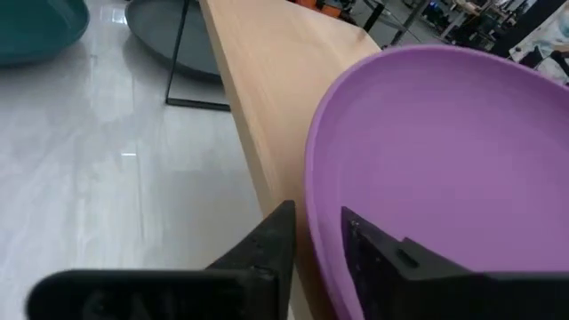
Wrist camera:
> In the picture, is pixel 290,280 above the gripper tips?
No.
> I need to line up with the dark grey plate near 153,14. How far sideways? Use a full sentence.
The side offset from the fingertips to the dark grey plate near 153,14 works out to 19.4 cm to the left.
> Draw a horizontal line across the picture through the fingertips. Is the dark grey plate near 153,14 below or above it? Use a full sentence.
The dark grey plate near 153,14 appears above the fingertips in the picture.
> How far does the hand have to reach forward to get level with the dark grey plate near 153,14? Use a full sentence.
The gripper's remaining advance to be level with the dark grey plate near 153,14 is 34.1 cm.
